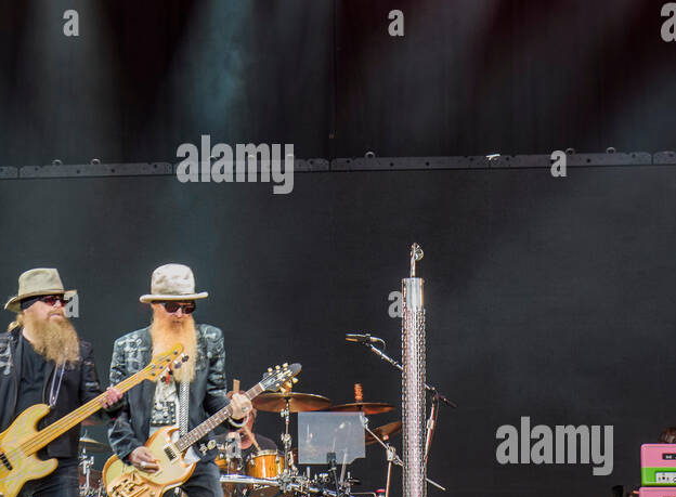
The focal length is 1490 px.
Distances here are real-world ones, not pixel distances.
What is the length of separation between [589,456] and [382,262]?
5.81 feet

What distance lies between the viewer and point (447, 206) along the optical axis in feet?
32.2

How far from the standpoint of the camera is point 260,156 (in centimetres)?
988

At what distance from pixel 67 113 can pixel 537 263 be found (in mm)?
3286

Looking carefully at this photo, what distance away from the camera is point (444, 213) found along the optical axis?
9.79 meters

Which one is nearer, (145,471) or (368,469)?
(145,471)

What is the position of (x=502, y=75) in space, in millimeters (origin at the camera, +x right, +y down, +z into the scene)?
(1078, -1143, 9903)

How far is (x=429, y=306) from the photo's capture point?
31.8 ft

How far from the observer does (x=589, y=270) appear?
9.69 meters

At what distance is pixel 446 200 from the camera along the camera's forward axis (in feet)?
32.2

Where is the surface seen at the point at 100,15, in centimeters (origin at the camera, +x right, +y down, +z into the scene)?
(-162, -159, 1008)

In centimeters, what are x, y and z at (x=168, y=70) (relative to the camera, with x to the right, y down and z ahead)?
(-114, -120, 1001)

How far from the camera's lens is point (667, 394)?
31.2 ft

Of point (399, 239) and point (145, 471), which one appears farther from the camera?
point (399, 239)

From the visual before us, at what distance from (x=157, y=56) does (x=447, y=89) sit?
1.96 metres

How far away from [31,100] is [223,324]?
2036 mm

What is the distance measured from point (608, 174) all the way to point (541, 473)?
1970 millimetres

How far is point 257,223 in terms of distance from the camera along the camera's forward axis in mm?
9814

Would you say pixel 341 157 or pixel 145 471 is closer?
pixel 145 471

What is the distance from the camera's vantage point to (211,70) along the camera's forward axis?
32.8ft

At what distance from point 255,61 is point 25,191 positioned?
1.77 metres
